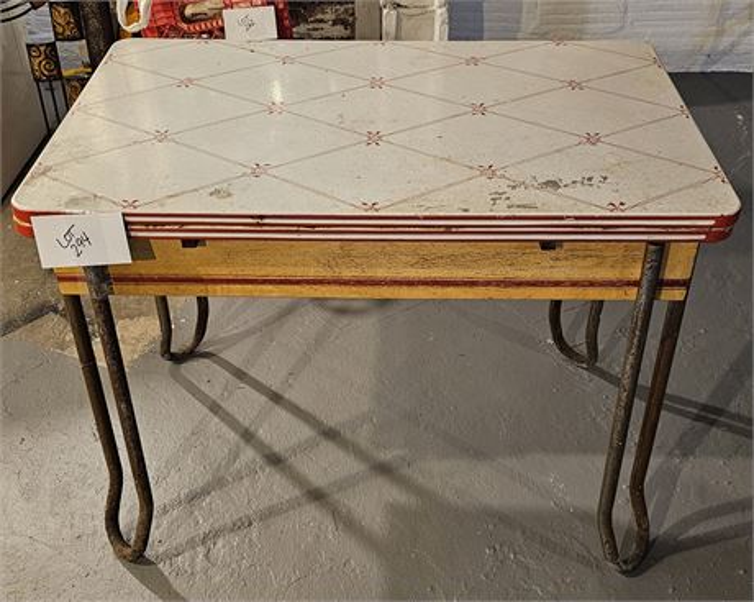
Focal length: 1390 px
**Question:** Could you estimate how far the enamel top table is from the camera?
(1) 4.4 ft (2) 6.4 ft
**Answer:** 2

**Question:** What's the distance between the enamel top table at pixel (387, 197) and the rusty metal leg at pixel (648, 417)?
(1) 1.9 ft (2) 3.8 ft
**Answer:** 1

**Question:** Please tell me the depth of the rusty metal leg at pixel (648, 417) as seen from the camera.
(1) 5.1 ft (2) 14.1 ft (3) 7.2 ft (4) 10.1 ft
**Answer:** 3

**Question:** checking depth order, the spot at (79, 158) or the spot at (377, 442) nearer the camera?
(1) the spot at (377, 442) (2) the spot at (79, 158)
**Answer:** 2

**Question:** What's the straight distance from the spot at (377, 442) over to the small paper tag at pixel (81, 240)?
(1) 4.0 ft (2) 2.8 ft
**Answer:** 2

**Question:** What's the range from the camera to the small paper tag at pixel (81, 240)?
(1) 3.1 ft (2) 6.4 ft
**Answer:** 2

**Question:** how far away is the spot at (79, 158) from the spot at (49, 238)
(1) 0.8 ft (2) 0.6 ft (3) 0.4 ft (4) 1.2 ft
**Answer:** 2

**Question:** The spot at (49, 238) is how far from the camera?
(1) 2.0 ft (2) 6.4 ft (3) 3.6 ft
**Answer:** 2

